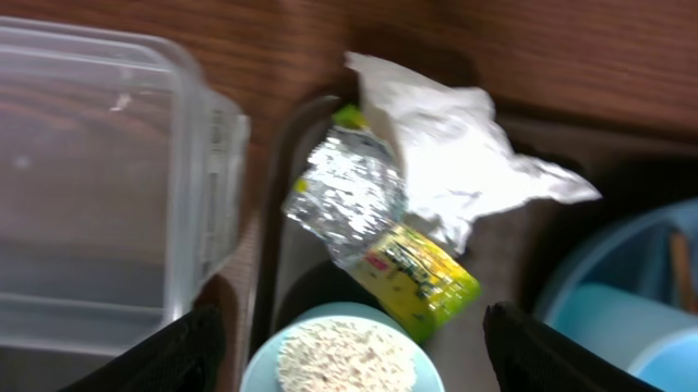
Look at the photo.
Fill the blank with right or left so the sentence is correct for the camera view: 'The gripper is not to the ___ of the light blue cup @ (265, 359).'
left
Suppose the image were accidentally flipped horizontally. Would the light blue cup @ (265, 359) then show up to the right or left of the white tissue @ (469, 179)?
right
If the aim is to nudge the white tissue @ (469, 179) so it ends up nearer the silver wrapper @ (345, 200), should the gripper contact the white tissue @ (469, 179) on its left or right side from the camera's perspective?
right
